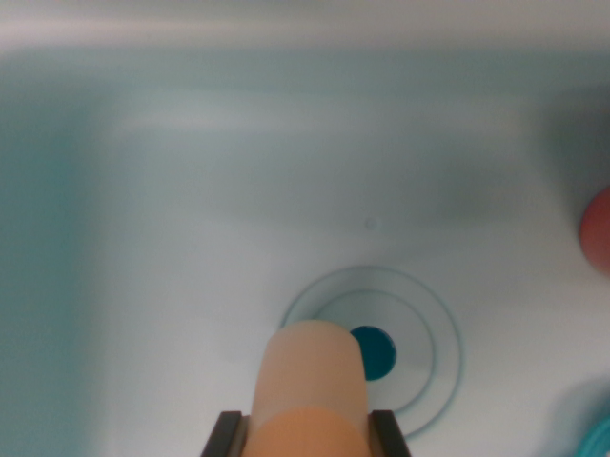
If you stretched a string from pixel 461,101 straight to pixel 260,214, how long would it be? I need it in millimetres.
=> About 70 mm.
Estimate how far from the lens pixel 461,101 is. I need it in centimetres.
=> About 17.1 cm.
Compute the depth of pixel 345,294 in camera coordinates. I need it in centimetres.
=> About 18.8 cm.
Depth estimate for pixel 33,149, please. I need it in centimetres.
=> About 15.8 cm.
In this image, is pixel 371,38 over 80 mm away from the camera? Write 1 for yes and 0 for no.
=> 1
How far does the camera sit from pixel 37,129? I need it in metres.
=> About 0.155 m.
